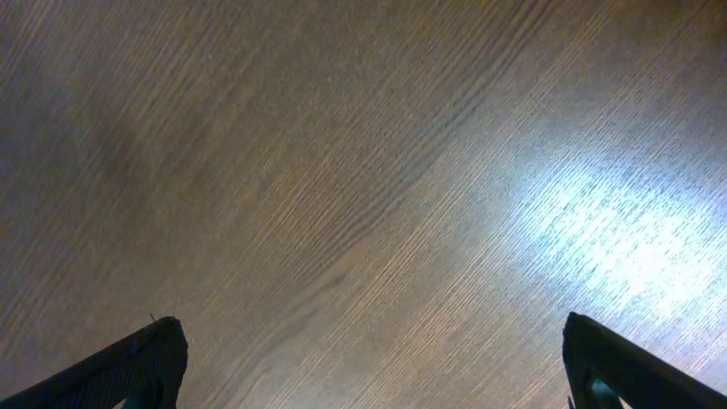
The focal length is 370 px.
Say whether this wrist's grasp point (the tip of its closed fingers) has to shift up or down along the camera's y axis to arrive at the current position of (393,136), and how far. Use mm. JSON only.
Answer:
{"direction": "up", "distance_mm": 83}

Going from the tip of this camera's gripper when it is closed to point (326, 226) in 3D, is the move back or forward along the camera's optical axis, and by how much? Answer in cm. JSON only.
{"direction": "forward", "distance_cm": 18.3}

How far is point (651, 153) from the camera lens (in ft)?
0.902

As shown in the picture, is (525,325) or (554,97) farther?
(525,325)

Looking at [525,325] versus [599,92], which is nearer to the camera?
[599,92]

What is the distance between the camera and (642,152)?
0.275m

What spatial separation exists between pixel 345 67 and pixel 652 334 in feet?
1.067

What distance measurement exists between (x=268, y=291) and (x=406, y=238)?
114 millimetres

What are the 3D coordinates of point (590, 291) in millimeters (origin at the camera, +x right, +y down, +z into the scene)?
(184, 71, 292)

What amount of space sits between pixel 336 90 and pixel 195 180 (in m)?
0.122

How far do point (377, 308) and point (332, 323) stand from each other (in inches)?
1.48

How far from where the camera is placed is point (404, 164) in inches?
10.68

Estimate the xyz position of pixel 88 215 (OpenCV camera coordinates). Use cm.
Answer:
(-20.3, 0.9, 27.3)

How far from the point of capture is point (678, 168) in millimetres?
277

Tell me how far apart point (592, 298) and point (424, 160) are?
0.581ft

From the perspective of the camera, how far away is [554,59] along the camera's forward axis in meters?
0.262

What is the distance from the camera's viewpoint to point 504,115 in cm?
26.7

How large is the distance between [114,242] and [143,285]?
0.129ft

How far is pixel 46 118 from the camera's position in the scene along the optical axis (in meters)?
0.261

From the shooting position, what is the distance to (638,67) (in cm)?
26.4

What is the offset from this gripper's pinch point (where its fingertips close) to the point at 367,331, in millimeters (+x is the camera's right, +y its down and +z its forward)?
(6, 67, 197)

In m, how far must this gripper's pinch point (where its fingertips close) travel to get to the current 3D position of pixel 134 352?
0.051

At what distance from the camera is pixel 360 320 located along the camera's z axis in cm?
29.0

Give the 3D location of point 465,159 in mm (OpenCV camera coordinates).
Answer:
(77, -32, 272)
